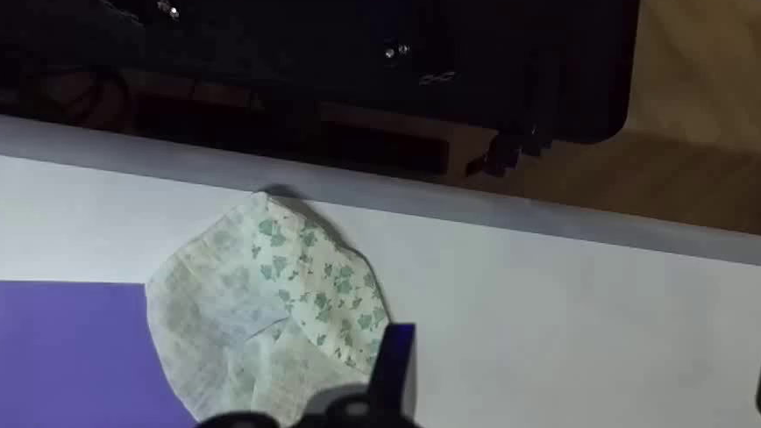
**If the hand sits mid-frame, which side of it, left or right, has more room to spare because of the cloth at (258, 310)?**
right

**Suppose a half-photo thumbnail must include the part of the cloth at (258, 310). Which half, right or left, should it show?**
left

